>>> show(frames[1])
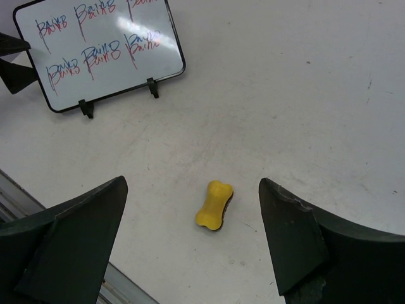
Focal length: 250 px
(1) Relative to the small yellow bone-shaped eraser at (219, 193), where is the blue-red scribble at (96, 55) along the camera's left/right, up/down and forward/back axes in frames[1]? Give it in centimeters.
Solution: left: 24 cm, up: 26 cm, forward: 11 cm
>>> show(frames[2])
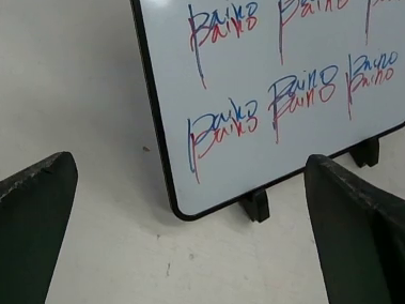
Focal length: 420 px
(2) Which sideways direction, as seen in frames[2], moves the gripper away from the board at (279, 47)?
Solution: left
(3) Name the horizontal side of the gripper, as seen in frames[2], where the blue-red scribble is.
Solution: right
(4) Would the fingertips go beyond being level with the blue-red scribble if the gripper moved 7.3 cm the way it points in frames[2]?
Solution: no
